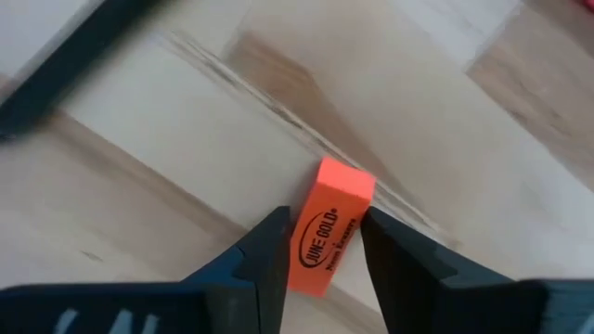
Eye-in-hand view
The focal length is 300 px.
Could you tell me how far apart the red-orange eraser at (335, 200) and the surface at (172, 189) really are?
4.9 centimeters
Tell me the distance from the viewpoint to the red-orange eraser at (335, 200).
9.1 centimeters
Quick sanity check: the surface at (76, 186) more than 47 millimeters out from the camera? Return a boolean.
true
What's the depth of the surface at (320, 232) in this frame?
9.5 centimeters
